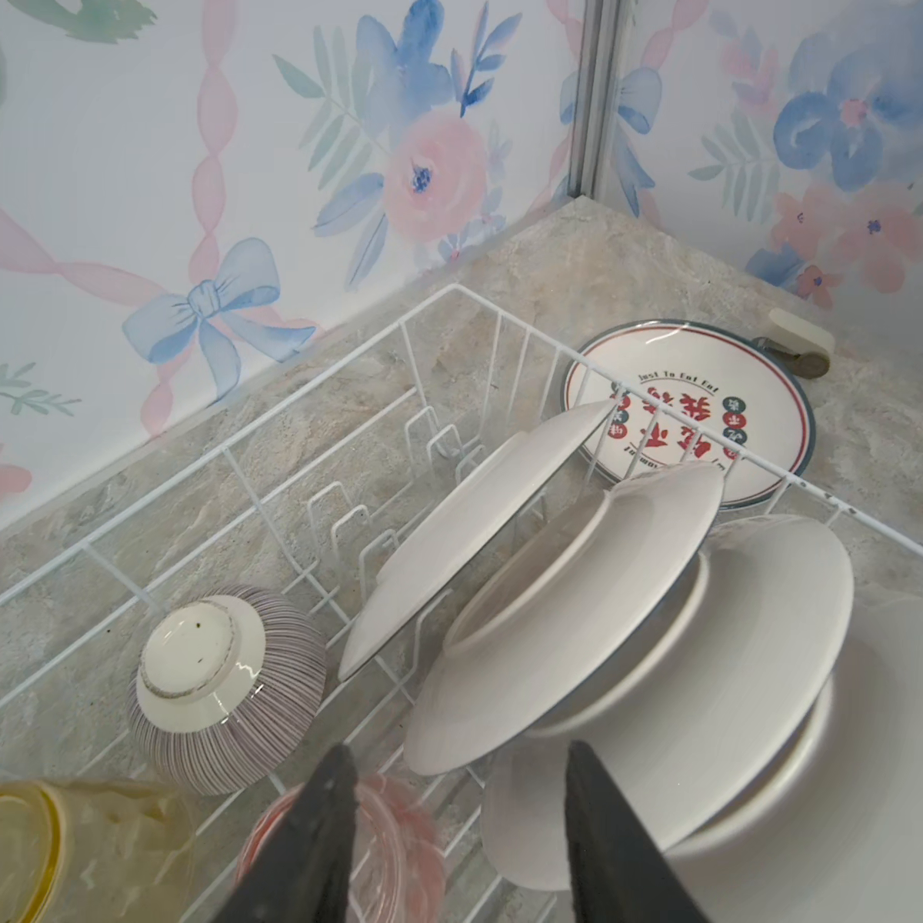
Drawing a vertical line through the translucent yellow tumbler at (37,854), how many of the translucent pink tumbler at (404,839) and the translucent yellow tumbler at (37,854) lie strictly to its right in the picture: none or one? One
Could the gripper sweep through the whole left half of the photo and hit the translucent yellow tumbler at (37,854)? Yes
